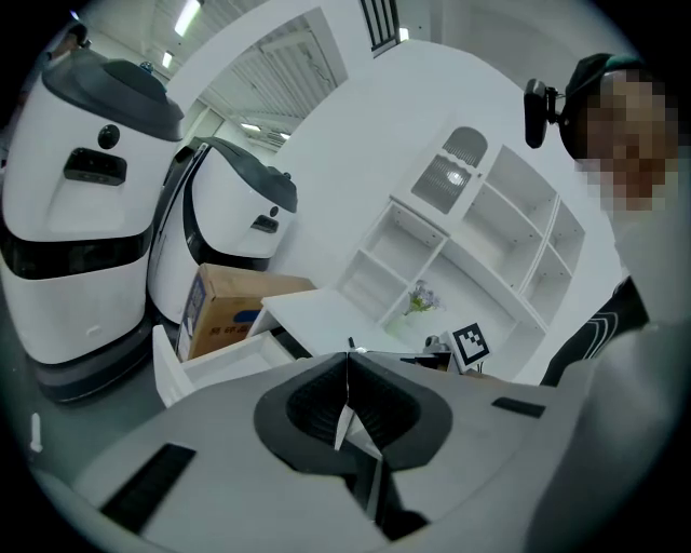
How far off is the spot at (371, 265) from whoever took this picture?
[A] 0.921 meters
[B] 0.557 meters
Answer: [A]
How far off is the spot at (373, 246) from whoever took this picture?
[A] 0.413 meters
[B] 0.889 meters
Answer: [B]
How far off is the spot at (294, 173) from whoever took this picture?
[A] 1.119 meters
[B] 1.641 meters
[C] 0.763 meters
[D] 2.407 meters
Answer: [A]
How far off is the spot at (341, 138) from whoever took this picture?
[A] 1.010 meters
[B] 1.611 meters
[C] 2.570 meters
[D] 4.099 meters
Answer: [A]
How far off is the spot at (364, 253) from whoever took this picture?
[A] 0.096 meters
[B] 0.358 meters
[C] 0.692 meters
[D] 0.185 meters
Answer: [C]
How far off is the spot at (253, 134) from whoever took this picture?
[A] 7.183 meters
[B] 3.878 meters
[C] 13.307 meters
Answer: [B]
